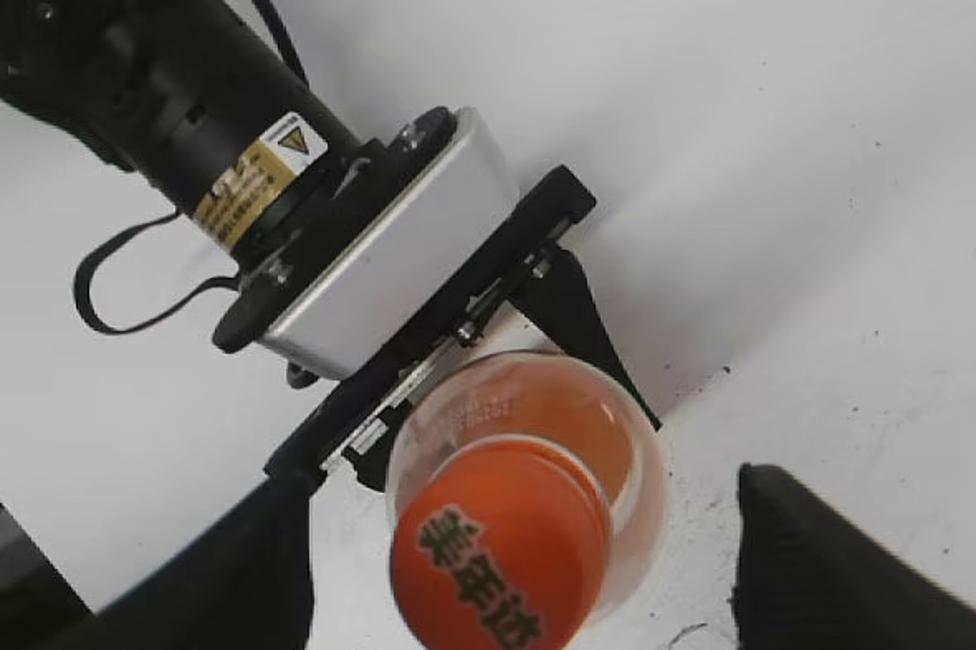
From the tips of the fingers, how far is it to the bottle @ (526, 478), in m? around 0.010m
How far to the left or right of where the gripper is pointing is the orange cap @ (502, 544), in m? left 0.003m
